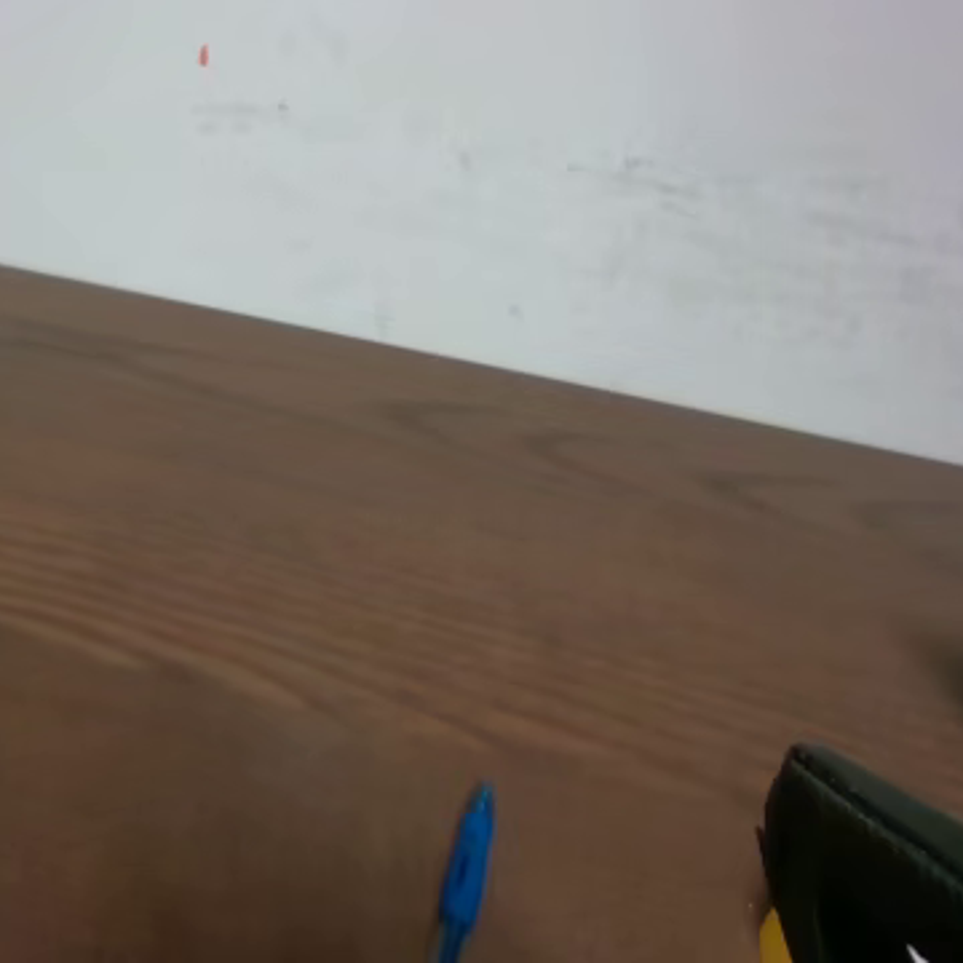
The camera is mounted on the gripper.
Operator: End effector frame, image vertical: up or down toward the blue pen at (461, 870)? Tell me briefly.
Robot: Should be down.
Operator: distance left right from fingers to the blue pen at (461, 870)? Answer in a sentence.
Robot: My estimate is 0.033 m to the right.
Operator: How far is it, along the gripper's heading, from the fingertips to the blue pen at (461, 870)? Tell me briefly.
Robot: Looks like 0.120 m.
